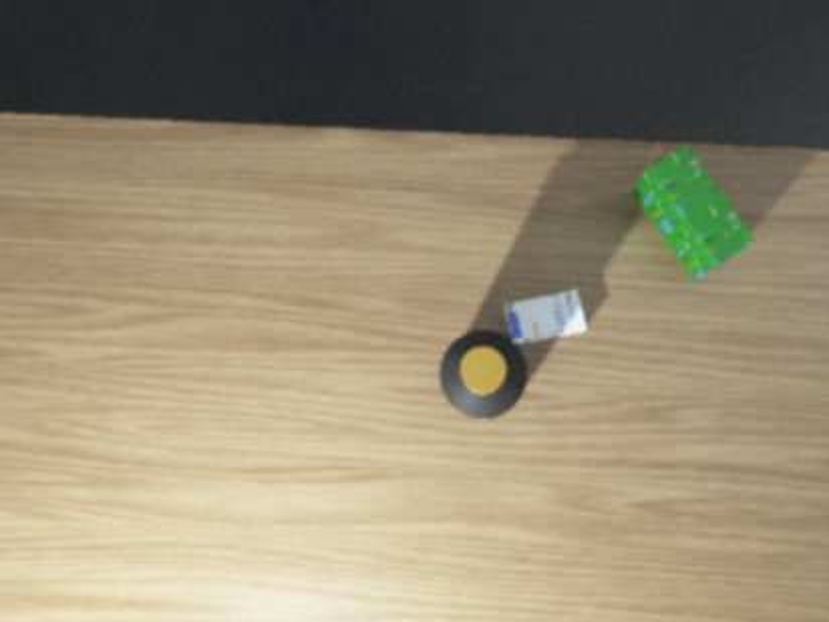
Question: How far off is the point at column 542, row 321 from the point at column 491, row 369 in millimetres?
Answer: 130

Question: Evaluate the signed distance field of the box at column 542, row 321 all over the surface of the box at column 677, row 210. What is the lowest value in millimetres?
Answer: 94

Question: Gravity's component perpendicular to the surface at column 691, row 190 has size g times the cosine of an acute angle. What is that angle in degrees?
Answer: 0

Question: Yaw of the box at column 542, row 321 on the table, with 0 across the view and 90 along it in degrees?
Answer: 11

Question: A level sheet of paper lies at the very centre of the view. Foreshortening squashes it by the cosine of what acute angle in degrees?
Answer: 10

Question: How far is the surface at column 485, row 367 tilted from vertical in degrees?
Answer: 90

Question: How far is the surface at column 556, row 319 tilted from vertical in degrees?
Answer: 90

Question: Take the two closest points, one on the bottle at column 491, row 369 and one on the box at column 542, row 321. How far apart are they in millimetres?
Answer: 7

